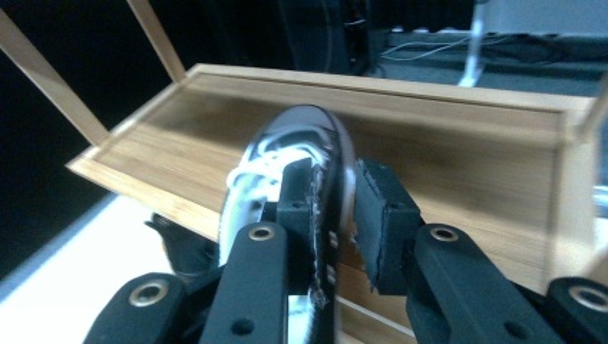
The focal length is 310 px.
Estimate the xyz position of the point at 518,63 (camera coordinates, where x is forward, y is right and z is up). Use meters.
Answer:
(1.477, 1.027, 0.516)

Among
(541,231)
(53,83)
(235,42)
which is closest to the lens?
(541,231)

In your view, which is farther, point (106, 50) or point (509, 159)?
point (106, 50)

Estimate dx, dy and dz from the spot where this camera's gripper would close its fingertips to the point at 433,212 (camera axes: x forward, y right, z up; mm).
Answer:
(102, 81, -22)

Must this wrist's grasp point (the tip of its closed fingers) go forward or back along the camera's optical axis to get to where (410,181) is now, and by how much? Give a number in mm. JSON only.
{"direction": "forward", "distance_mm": 125}

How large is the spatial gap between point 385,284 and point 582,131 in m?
0.233

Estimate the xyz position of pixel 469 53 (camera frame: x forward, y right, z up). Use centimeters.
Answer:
(155.9, 83.7, 59.4)

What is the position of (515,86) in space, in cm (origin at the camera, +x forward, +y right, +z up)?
(137.4, 94.2, 37.7)

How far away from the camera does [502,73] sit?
4.777 ft

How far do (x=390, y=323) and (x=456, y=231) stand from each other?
12.3 centimetres

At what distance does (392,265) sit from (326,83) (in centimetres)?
30.2

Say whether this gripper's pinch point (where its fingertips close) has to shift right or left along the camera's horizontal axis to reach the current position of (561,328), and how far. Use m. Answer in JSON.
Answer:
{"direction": "right", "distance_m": 0.036}

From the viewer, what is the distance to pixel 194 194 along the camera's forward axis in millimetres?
282

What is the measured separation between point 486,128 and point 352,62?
1.481 metres

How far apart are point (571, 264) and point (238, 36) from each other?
116.3 centimetres

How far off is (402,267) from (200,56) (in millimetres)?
1088

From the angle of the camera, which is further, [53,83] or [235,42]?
[235,42]

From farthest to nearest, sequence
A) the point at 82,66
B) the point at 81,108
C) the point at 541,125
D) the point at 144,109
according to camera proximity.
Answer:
the point at 82,66, the point at 144,109, the point at 81,108, the point at 541,125

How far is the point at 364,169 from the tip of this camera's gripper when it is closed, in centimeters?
1.9

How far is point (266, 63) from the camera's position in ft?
4.166

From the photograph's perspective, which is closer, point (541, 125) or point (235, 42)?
point (541, 125)

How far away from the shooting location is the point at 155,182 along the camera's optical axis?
305 mm

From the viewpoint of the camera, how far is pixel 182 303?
0.057 m

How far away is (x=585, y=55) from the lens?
4.592ft

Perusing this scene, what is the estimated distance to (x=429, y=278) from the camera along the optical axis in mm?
64

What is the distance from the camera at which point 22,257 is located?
0.680 m

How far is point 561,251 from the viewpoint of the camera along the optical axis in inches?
6.85
